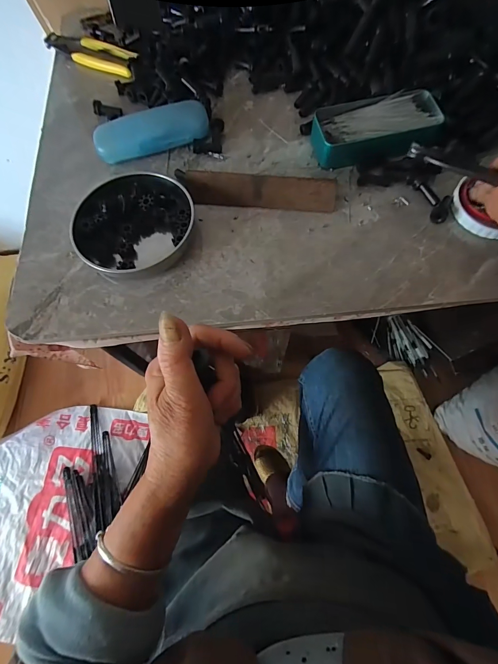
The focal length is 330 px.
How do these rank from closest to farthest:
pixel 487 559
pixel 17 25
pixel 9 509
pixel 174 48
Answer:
1. pixel 174 48
2. pixel 487 559
3. pixel 9 509
4. pixel 17 25

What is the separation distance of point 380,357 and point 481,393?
0.297m

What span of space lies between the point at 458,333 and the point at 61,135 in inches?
38.14

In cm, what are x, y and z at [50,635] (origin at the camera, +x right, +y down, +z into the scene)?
(-13.0, 19.9, 21.8)

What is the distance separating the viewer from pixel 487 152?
429 mm

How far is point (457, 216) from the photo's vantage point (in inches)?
15.65

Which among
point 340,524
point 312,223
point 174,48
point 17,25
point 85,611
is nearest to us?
point 85,611

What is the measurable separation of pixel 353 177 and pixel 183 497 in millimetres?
415

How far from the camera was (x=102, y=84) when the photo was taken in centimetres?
51.1

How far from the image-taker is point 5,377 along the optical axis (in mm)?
1077

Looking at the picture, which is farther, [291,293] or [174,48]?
[174,48]

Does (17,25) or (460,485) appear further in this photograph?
(17,25)

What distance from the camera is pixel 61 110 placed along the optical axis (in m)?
0.494

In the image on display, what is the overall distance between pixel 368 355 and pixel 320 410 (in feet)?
2.238

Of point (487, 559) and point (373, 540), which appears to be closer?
point (373, 540)

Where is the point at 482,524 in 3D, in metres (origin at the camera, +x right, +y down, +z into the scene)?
(0.670, 0.553, 0.955)

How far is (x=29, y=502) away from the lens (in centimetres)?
105.1

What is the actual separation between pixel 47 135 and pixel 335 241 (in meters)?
0.441

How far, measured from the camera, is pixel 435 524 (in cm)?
100.3

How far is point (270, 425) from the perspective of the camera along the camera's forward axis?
1081mm

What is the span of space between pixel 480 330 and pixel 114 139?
894 millimetres

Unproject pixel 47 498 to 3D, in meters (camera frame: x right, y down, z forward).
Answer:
(-0.640, 0.526, 1.054)

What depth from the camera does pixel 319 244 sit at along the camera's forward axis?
39.3 centimetres
